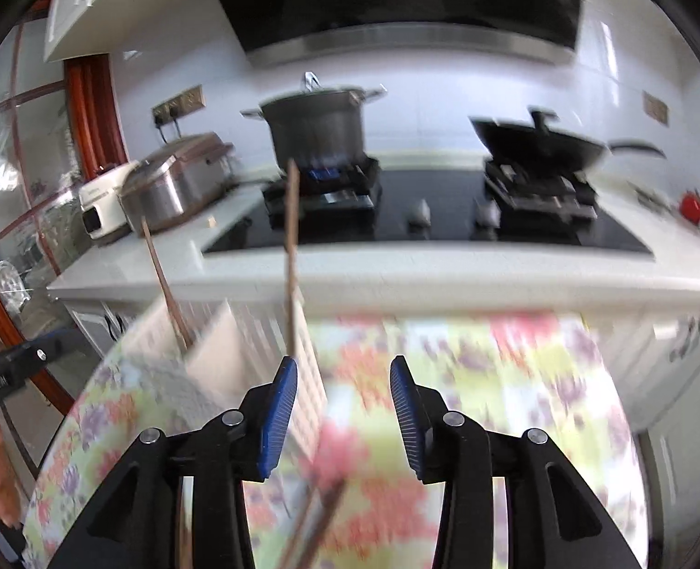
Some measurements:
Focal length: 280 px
the spot at pixel <112, 267> depth: 50 centimetres
camera depth of the spot at pixel <519, 222>: 39 centimetres
the spot at pixel <341, 139> distance to camera: 47 centimetres
camera depth of the spot at pixel <159, 324>: 23 centimetres
straight-line distance the spot at pixel <159, 324> to the spot at pixel <112, 267>: 48 centimetres
the spot at pixel <472, 256> camera distance: 33 centimetres
distance camera to the spot at pixel <560, 225>: 38 centimetres
